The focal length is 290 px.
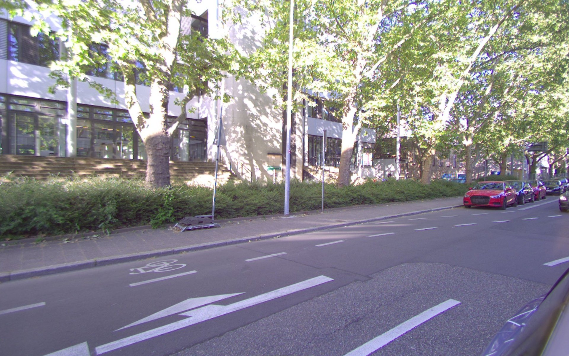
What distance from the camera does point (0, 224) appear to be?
6015mm

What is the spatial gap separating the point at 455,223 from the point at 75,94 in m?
17.1

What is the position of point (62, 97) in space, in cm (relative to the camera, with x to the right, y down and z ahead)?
(-1249, -424, 1688)

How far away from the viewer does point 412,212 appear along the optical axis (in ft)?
41.8

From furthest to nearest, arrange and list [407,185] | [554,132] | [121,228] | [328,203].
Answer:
1. [554,132]
2. [407,185]
3. [328,203]
4. [121,228]

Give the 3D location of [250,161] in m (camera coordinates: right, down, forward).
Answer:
(-2.01, -0.84, 19.38)

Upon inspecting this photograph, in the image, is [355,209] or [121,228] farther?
[355,209]

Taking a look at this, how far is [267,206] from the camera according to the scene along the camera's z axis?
10.4 meters

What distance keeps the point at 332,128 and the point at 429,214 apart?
20570 mm

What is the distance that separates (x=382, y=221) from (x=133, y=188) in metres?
8.11

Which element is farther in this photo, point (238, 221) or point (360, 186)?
point (360, 186)

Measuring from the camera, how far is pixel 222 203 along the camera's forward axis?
29.7ft

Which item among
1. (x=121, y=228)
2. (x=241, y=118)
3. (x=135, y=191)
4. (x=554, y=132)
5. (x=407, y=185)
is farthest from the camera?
(x=554, y=132)

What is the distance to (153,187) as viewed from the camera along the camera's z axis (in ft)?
27.6

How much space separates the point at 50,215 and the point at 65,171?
7.54 meters

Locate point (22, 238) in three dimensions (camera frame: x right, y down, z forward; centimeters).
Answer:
(-535, 128, 609)

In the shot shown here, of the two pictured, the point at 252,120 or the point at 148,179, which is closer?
the point at 148,179

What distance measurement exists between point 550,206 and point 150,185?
19403 millimetres

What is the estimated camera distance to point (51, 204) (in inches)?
263

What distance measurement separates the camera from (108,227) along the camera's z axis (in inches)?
280

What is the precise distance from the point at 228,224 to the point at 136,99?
4543 mm

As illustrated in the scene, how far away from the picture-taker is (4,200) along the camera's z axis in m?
6.08

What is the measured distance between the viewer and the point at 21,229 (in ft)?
20.1
